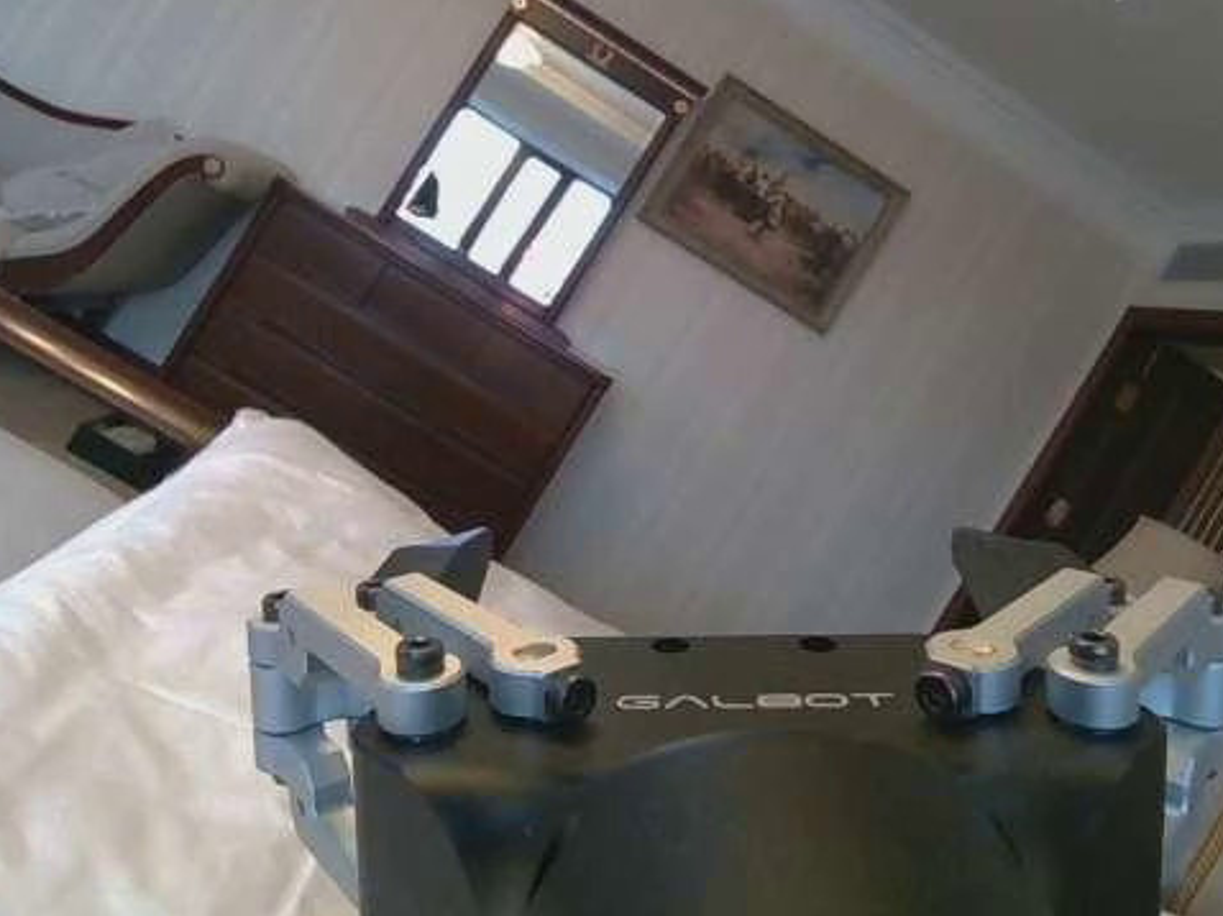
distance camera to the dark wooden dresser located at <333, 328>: 2.95 m.
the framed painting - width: 0.77 m.
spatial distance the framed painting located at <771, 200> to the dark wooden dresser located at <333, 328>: 1.53 m.
